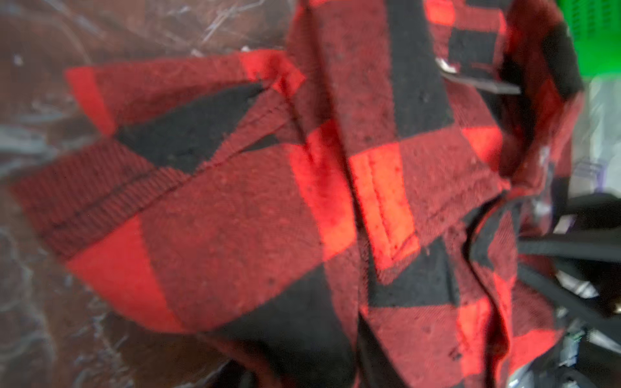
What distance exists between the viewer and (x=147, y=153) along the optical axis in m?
0.064

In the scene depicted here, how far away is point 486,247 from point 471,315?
1.22 inches

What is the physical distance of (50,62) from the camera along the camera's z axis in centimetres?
6.5

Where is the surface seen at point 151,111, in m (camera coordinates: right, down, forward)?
(-0.052, -0.025, 0.072)

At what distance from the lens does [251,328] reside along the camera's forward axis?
0.212 ft

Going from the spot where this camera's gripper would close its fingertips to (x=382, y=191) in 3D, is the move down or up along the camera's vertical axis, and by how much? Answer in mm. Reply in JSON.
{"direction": "up", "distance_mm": 51}

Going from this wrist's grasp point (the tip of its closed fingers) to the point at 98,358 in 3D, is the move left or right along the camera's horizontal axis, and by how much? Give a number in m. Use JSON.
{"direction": "left", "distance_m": 0.067}

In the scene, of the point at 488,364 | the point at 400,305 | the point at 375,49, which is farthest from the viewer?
the point at 488,364

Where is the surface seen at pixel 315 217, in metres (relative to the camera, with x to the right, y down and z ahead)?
(0.002, 0.007, 0.070)

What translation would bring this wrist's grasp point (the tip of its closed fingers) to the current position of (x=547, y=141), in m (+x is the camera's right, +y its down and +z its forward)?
(0.113, -0.074, 0.008)

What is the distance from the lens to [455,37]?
0.099 meters

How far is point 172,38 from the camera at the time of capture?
0.079 m

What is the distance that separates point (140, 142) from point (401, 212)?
0.284ft

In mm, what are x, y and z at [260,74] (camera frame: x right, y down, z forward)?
(-18, -40, 79)

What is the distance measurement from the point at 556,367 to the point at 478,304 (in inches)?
12.91

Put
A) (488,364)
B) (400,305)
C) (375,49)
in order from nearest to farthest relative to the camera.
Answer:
(375,49), (400,305), (488,364)

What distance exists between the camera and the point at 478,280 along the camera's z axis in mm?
103

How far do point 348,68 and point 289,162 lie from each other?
0.032 m

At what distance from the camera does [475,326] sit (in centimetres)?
10.5

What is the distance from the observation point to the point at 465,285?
0.329 ft

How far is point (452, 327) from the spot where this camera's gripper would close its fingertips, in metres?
0.067

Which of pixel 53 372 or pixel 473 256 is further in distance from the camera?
pixel 473 256

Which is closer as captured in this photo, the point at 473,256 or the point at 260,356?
the point at 260,356

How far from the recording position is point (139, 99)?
71mm

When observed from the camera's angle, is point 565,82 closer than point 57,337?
No

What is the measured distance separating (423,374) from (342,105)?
113mm
